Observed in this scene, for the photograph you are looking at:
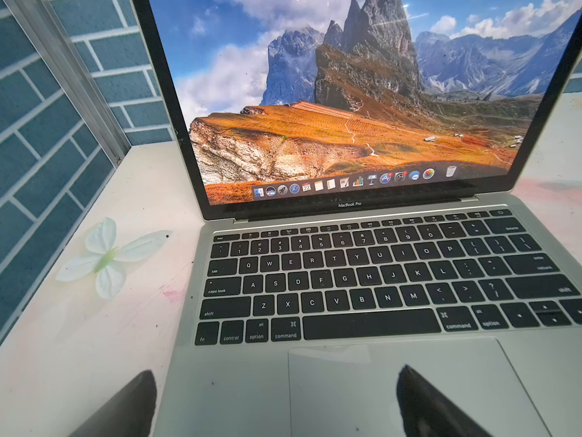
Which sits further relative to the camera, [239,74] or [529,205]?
[529,205]

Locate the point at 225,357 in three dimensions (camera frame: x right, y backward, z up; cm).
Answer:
(-4.6, -16.3, -9.1)

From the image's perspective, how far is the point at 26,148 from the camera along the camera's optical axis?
0.291 metres

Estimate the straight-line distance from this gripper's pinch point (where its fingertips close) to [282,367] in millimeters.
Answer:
75

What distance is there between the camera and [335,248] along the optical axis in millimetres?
220

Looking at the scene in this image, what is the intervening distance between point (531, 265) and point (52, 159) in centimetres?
54.2

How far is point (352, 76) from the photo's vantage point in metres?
0.193

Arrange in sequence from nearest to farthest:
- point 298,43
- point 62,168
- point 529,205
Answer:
point 298,43
point 529,205
point 62,168

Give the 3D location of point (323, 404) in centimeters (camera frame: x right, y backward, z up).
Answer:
(1.9, -14.3, -10.5)

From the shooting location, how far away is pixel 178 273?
0.224 m

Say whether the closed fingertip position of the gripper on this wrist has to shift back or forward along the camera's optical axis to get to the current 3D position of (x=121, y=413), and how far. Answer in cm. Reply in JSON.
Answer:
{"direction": "back", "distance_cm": 2.6}

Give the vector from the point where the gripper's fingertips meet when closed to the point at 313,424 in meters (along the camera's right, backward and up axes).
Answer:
(0.019, -0.045, -0.056)

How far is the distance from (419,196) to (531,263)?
3.71 inches

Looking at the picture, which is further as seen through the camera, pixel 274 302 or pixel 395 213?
pixel 395 213

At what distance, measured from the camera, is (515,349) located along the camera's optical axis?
0.160 meters

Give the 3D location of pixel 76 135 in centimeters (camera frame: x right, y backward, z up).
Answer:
(-33.1, -36.4, 12.0)

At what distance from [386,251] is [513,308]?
88mm

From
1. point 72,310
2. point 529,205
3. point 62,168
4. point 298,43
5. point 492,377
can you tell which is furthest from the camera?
point 62,168

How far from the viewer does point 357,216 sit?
0.243m

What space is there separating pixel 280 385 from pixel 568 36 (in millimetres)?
292

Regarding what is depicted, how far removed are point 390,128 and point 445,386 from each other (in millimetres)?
177

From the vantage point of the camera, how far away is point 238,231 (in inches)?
9.58

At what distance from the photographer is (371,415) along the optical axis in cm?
13.8

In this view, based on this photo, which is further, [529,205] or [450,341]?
[529,205]

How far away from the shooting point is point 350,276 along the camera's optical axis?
0.652 ft

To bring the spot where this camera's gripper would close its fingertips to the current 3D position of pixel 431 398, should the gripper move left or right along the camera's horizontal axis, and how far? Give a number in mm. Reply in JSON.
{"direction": "right", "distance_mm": 48}

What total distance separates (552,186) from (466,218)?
0.112m
